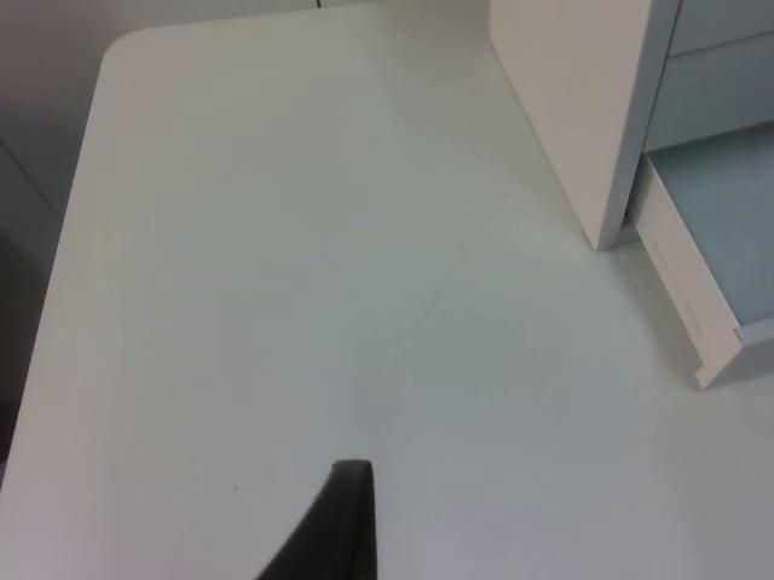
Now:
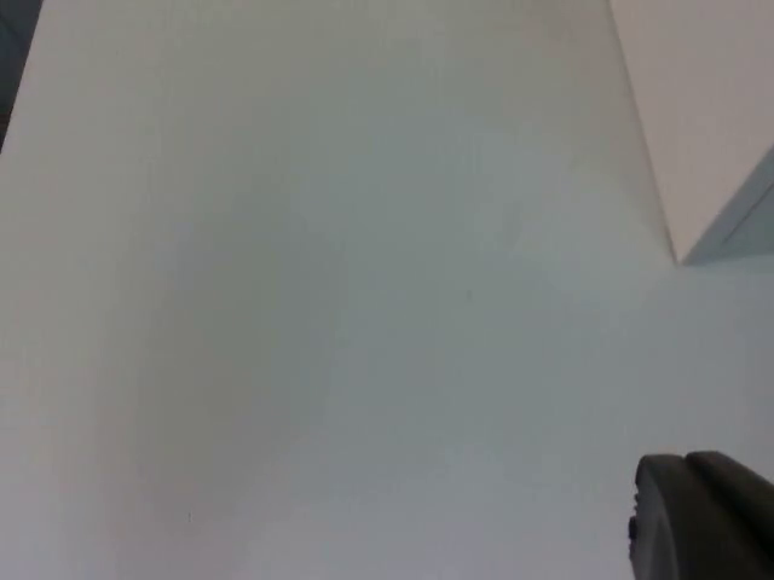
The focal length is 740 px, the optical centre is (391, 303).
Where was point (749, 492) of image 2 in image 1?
on the gripper
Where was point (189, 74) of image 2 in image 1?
[193, 167]
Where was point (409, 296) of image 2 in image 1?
[388, 298]
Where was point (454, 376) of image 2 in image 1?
[432, 349]
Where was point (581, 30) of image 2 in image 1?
[492, 98]
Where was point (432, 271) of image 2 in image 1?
[404, 277]
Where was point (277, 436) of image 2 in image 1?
[297, 415]
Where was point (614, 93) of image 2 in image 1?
[524, 136]
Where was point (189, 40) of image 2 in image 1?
[190, 143]
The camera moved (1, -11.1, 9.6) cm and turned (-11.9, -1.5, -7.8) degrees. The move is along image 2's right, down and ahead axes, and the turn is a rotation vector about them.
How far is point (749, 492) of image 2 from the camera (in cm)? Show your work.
In image 1: it moves with the camera, so can't triangulate
Depth ≈ 10.2 cm
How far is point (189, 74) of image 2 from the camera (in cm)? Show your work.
In image 1: (193, 167)
Lens distortion: small
Without the rotation = (193, 167) rotated by (11.9, 1.5, 7.8) degrees = (233, -25)
Parallax in y = -25 - 74 = -99 px
Pixels from centre = -25 - 303 = -328 px
Depth = (focal length · move down - pixels from centre · move ahead) / parallax = (740 · (-11.1) - (-328) · 9.6) / (-99) = (-8214 - (-3148.8)) / (-99) = -5065.2 / (-99) = 51.2 cm
